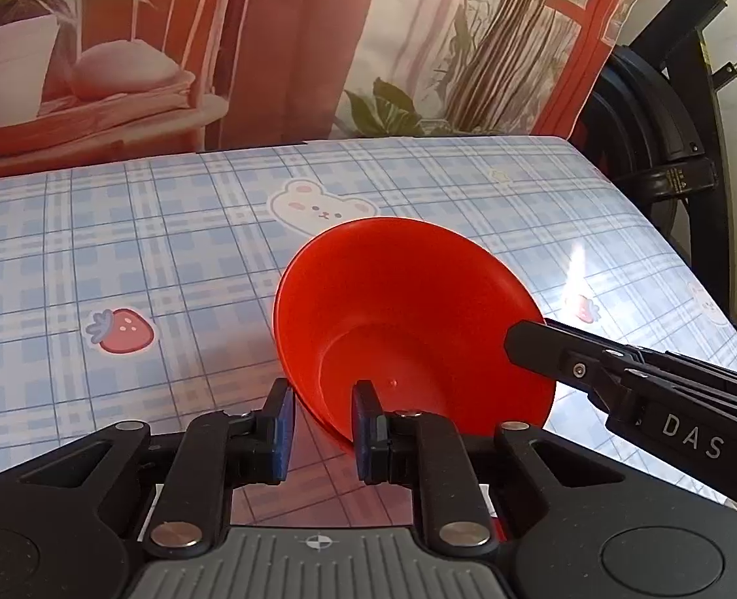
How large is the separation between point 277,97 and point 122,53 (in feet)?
0.51

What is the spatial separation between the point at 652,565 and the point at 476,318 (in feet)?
0.54

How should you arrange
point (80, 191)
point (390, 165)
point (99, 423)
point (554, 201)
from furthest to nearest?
point (554, 201)
point (390, 165)
point (80, 191)
point (99, 423)

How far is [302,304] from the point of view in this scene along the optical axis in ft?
0.61

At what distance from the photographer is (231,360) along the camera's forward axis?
0.21 meters

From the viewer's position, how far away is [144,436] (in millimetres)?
87

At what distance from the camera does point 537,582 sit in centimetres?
5.1

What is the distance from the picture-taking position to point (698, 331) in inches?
13.29

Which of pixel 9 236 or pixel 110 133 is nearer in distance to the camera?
pixel 9 236

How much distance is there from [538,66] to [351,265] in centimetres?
45.2

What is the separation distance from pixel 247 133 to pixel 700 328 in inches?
17.60

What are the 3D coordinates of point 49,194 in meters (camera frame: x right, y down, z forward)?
(-0.183, -0.059, 0.234)

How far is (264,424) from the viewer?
4.16 inches

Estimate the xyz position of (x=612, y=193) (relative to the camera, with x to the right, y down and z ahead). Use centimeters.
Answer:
(24.1, -10.0, 42.9)

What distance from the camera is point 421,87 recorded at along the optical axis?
483 millimetres

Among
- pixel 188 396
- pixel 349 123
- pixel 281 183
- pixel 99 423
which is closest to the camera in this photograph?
pixel 99 423

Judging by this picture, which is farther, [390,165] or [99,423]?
[390,165]

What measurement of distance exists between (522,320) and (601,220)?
0.24 meters

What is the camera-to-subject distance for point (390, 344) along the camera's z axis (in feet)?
0.72

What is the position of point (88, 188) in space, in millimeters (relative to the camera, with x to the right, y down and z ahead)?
(-162, -64, 246)

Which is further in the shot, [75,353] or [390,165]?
[390,165]

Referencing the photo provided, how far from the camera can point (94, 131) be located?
1.103 ft
